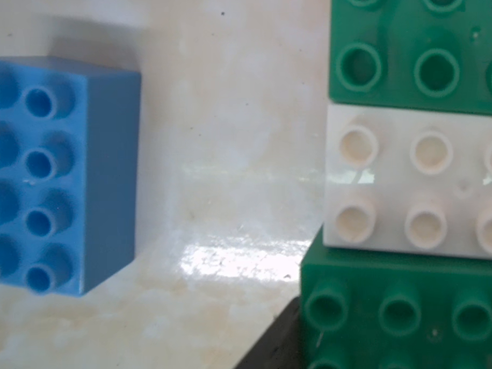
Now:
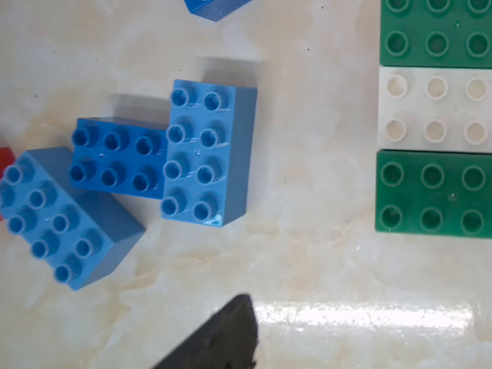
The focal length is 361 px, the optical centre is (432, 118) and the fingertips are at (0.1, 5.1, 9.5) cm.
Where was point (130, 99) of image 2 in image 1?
out of view
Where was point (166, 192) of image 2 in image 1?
out of view
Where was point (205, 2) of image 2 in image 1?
out of view
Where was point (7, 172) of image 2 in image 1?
out of view
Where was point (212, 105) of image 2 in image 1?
[42, 107]
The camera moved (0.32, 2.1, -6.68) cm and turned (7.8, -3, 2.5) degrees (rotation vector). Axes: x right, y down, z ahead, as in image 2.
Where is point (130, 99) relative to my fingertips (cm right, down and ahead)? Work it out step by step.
Match in image 1: out of view, so can't triangulate
Depth: about 19.4 cm
Right of the camera = (x - centre x) * depth / focal length = (130 - 432) * 19.4 / 361 = -16.2 cm
Down from the camera = (y - centre y) * depth / focal length = (99 - 118) * 19.4 / 361 = -1.0 cm
Offset = (right, down, depth) - fingertips = (-16.2, -1.0, 19.4) - (0.1, 5.1, 9.5) = (-16.3, -6.1, 9.9) cm
Is that point where the fingertips would close? no
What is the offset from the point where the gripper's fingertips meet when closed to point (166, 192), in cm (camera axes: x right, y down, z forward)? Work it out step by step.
Match in image 1: out of view, so can't triangulate
Depth: about 17.3 cm
Right of the camera: about -12.8 cm
Down from the camera: about 3.4 cm
Offset = (right, down, depth) - fingertips = (-12.8, 3.4, 17.3) - (0.1, 5.1, 9.5) = (-12.9, -1.7, 7.8) cm
Is that point where the fingertips would close? no
